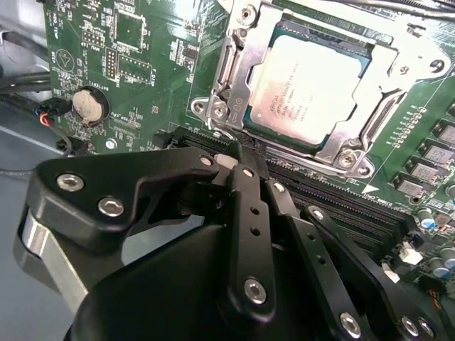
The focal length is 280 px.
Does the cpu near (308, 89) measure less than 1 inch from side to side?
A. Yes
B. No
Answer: B
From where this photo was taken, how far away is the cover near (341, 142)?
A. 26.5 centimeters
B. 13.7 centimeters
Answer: B
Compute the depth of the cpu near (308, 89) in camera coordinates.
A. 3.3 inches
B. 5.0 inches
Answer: B
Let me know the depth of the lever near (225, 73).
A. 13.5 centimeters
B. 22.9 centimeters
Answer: A
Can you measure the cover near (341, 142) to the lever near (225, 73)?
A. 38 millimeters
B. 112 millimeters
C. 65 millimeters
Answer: C
